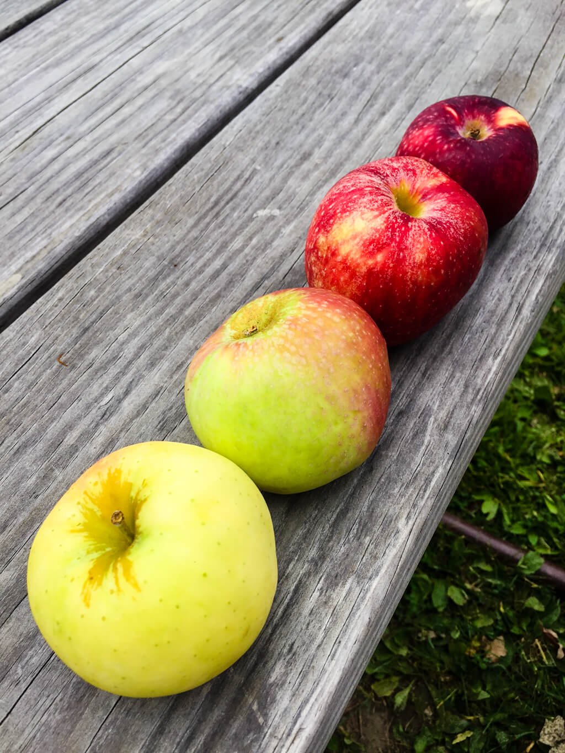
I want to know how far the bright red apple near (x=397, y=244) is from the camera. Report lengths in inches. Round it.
15
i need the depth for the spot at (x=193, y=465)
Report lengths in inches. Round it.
13
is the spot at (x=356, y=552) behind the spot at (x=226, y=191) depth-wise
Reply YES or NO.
NO
